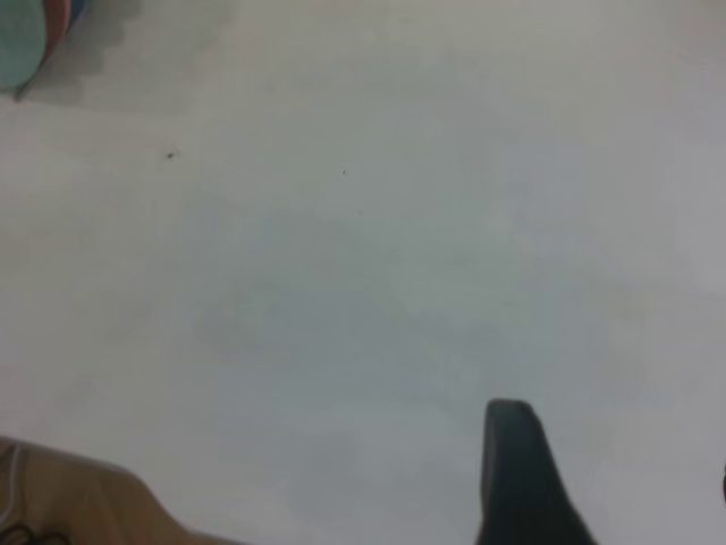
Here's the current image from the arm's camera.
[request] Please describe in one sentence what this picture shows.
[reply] The picture shows a mostly empty, pale surface with a few small dark specks, a partly visible object with a pale green rounded face in the top-left corner, a brown area in the bottom-left corner, and a dark gripper finger at the bottom.
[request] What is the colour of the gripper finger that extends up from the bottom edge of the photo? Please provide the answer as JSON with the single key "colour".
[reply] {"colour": "black"}
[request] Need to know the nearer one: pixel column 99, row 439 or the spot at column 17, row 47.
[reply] pixel column 99, row 439
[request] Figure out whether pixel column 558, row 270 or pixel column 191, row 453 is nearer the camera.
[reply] pixel column 191, row 453
